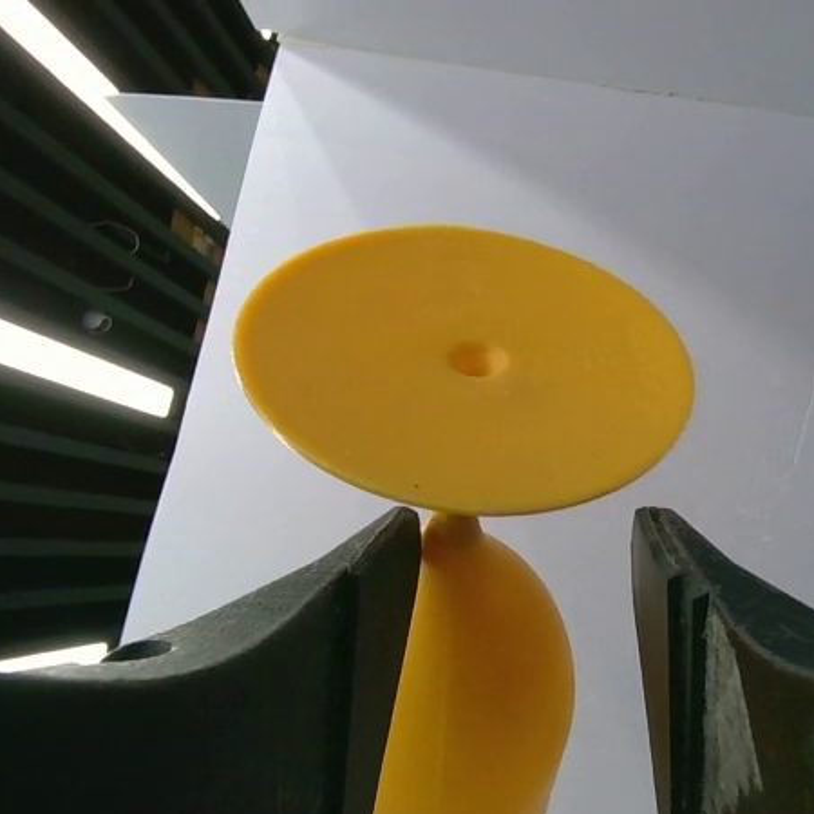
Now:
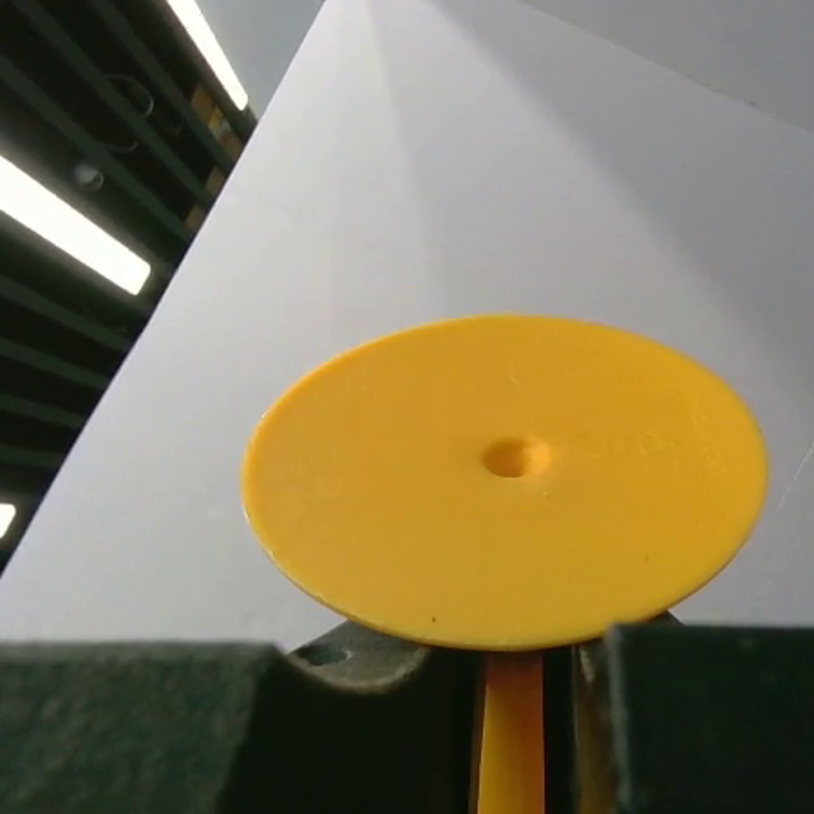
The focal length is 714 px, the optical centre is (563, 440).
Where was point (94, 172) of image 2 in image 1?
[102, 316]
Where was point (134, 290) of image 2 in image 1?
[162, 413]
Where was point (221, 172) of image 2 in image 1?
[212, 282]
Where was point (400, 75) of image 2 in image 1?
[342, 156]
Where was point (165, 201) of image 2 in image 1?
[171, 325]
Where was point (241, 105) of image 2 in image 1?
[216, 217]
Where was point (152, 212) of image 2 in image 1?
[162, 338]
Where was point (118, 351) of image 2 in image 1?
[159, 474]
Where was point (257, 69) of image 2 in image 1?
[219, 185]
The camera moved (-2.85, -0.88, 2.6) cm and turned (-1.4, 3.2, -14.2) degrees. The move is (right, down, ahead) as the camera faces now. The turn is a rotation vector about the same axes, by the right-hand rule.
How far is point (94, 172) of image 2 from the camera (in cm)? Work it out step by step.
Match in image 1: (102, 316)
Lens distortion: small
With the camera's turn undone = (102, 316) rotated by (1.4, -3.2, 14.2) degrees = (90, 174)
Parallax in x = 90 - 94 = -4 px, too small to triangulate
Depth by eye ≈ 202.5 cm
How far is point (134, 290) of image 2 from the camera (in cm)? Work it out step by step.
Match in image 1: (162, 413)
Lens distortion: small
With the camera's turn undone = (162, 413) rotated by (1.4, -3.2, 14.2) degrees = (129, 288)
Parallax in x = 129 - 134 = -5 px, too small to triangulate
Depth by eye ≈ 240.1 cm
